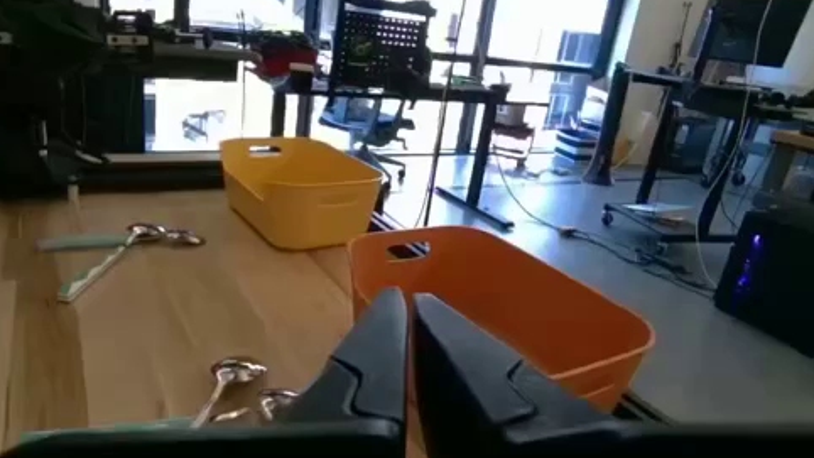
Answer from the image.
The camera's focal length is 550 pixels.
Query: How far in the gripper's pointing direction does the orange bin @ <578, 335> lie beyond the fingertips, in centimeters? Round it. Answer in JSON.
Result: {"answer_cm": 25}
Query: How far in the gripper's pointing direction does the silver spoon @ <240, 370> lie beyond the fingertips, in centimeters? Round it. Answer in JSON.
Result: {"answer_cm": 22}
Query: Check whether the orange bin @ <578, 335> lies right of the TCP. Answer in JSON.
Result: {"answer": true}
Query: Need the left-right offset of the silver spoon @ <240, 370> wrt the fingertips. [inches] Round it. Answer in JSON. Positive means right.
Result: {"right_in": -4}
